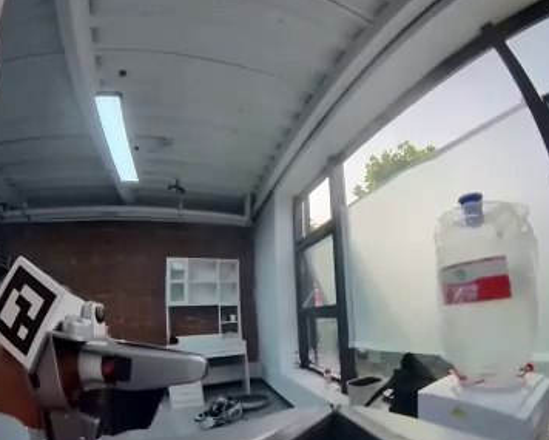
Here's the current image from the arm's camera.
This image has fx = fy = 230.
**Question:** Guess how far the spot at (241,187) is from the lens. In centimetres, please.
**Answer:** ~369.3 centimetres

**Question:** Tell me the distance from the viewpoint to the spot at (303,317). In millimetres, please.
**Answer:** ~2604 millimetres

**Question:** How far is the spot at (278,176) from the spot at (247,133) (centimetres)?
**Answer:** ~64.4 centimetres

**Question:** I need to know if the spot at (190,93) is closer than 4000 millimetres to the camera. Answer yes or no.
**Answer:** Yes

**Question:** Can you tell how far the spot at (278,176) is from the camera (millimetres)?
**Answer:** ~3012 millimetres

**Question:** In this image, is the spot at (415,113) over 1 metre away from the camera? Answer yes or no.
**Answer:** Yes

